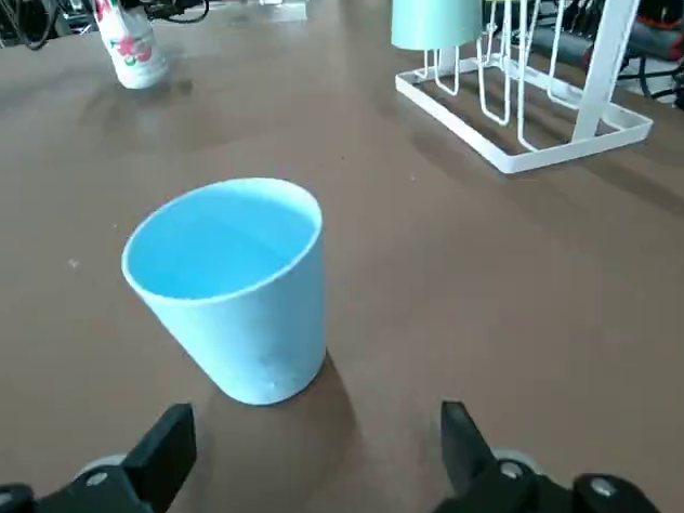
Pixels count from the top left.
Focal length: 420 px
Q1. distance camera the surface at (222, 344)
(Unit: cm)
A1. 15.1 centimeters.

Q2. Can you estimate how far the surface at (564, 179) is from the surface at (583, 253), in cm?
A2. 8.6 centimeters.

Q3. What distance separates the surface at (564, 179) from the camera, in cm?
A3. 31.0 centimeters.

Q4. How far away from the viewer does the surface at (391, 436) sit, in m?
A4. 0.178 meters.

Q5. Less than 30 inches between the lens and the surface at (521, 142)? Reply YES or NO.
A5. YES.

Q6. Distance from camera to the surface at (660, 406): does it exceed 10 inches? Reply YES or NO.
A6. NO.

